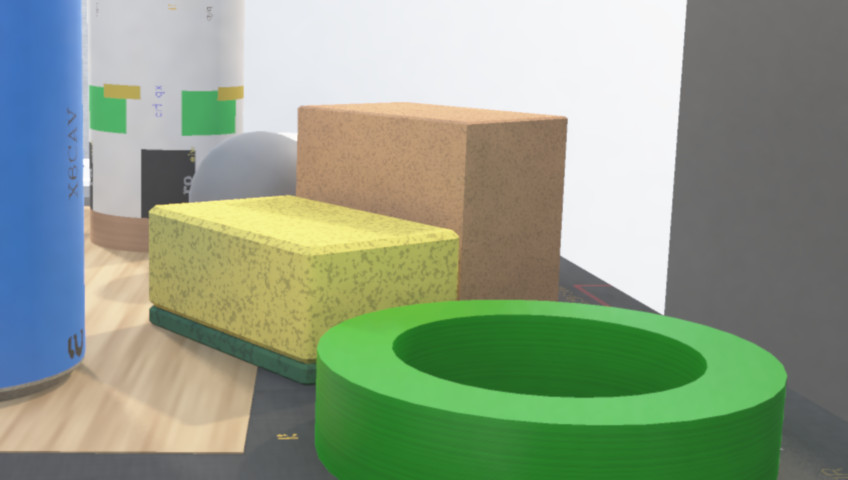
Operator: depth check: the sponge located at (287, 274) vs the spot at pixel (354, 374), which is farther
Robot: the sponge located at (287, 274)
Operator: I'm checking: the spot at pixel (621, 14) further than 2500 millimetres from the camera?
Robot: yep
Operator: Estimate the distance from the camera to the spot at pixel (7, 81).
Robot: 303 millimetres
